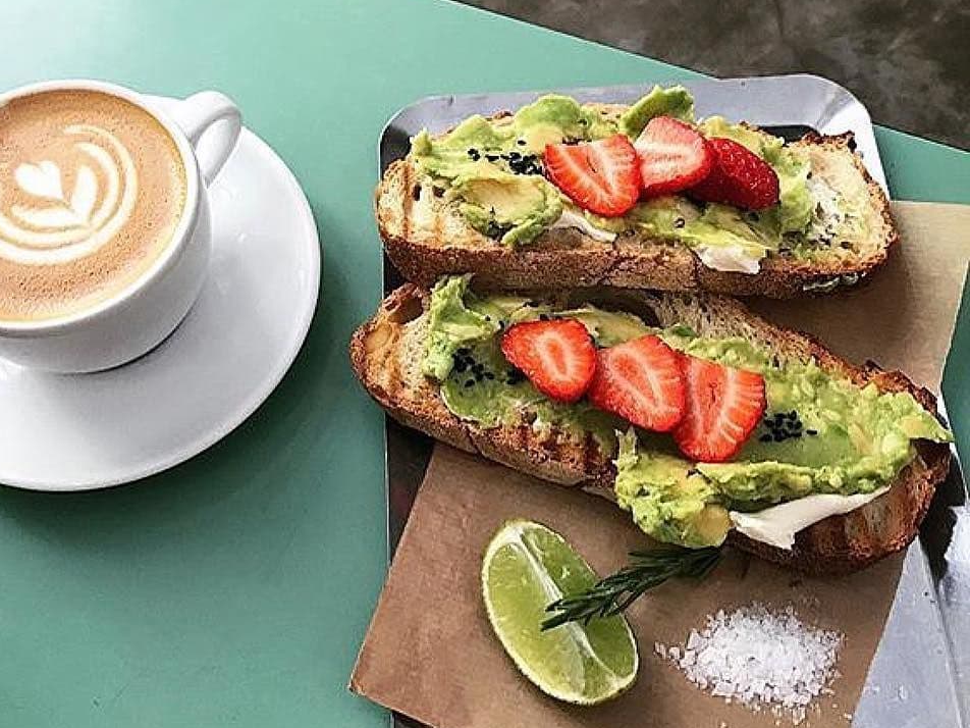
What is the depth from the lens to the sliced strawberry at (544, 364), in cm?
41.5
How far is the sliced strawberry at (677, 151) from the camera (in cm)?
43.6
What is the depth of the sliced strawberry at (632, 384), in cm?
40.8
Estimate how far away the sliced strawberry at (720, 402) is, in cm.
40.1
